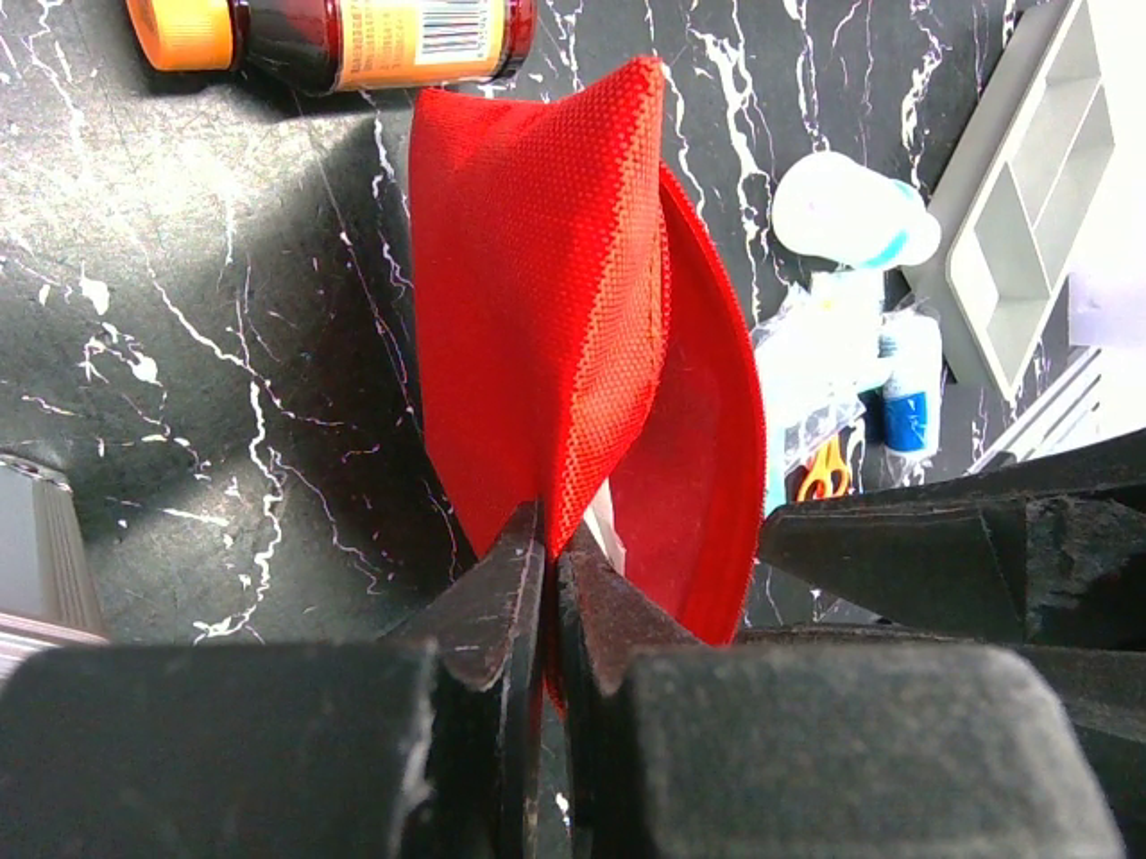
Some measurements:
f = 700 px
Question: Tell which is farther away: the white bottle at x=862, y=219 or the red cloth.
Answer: white bottle

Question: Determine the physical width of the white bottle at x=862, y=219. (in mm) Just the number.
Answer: 43

